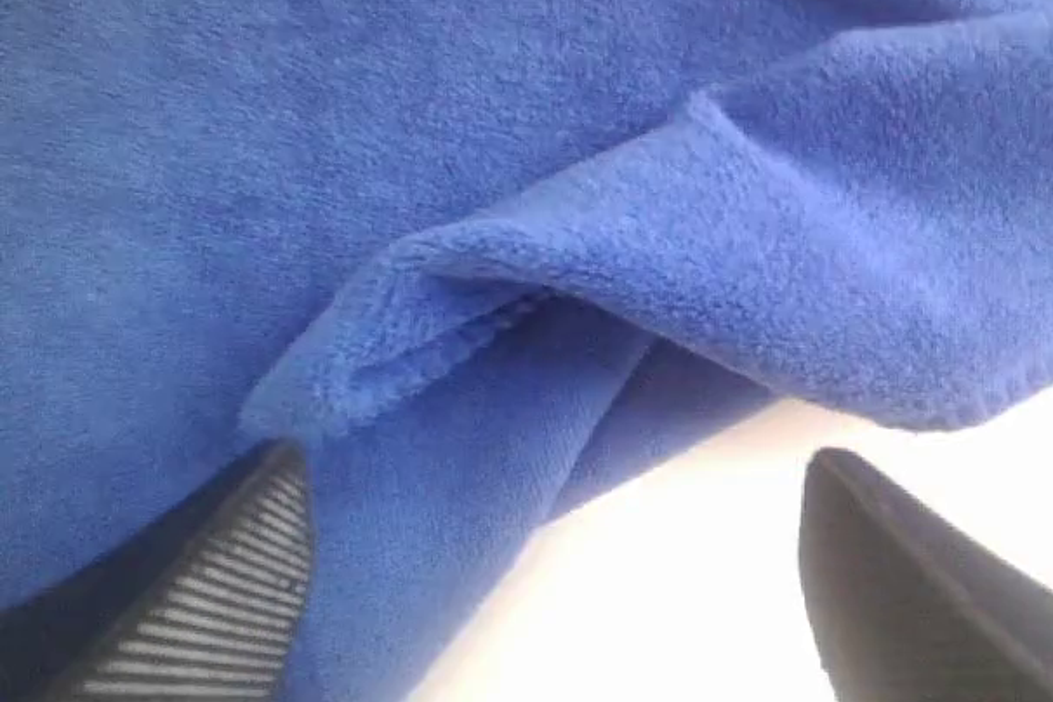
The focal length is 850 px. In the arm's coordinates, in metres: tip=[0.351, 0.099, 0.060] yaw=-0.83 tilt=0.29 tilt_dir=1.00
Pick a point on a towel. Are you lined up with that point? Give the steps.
Towel: pixel (341, 99)
Where the gripper would land: (560, 447)
Error right in the image ≈ -0.046 m
Error up in the image ≈ 0.062 m
Image right, in the arm's axes = (cos(yaw), sin(yaw)) = (cos(-0.83), sin(-0.83)) = (0.675, -0.738)
Image up, in the arm's axes = (-sin(yaw), cos(yaw)) = (0.738, 0.675)
Move = error right × image right + error up × image up = -0.046 × (0.675, -0.738) + 0.062 × (0.738, 0.675) = (0.015, 0.076) m
New position = tip + move = (0.351, 0.099) + (0.015, 0.076) = (0.366, 0.175) m
Length of the move = √(0.015² + 0.076²) = 0.077 m
Lined up (within 0.02 m)? 0.077 ≥ 0.02, so no
